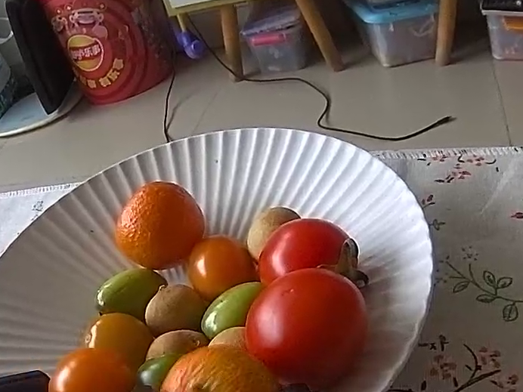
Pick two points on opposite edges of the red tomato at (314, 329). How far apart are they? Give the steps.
True size ≈ 3.6 cm
Endpoints: (266, 286), (353, 364)
Apparent size = √((353 − 266)² + (364 − 286)²) = 117 px
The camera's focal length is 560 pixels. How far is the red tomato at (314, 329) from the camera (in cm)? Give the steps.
Depth = focal length × true size / apparent size = 560 × 3.6 / 117 = 17.2 cm
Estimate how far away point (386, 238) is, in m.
0.214
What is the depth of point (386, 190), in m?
0.227
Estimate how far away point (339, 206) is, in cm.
24.4
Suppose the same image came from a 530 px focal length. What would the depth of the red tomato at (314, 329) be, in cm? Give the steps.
Depth = focal length × true size / apparent size = 530 × 3.6 / 117 = 16.3 cm
